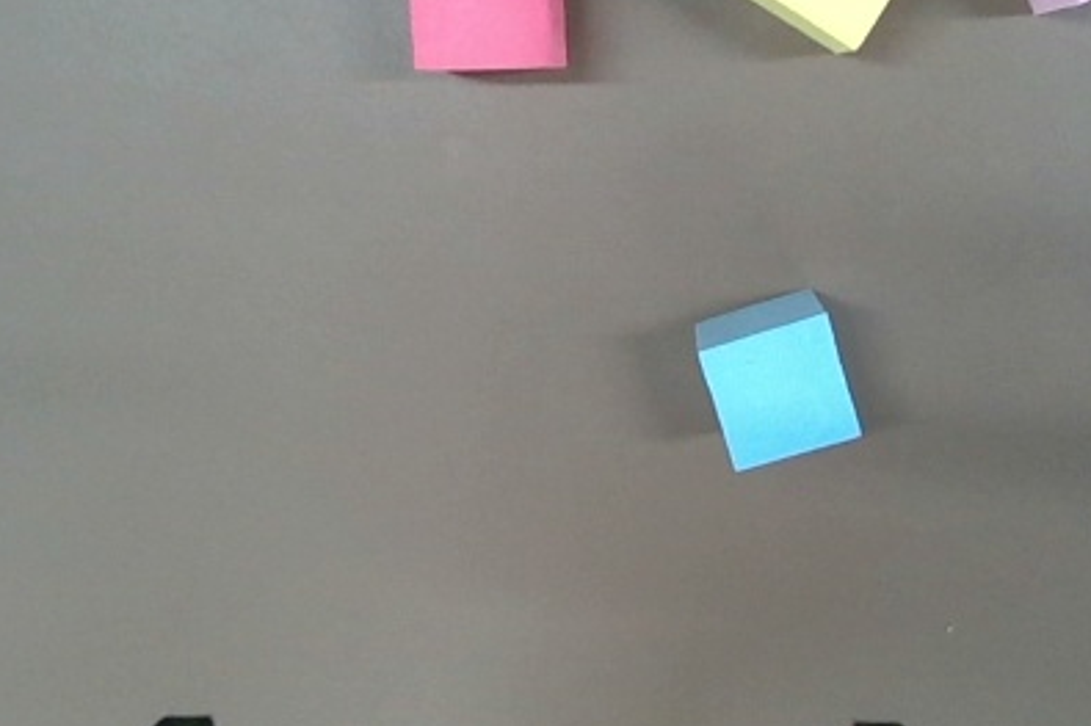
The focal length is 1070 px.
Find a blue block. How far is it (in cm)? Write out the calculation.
Position in the image: (771, 365)
Edge pixels: (754, 304), (797, 453)
Size in the image = √((797 - 754)² + (453 - 304)²) = 155 px
True size ≈ 7.4 cm
Depth = focal length · true size / size in the image = 1070 · 7.4 / 155 = 51.1 cm
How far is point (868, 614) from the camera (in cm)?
57.2
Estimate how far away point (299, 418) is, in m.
0.567
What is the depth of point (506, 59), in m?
0.454
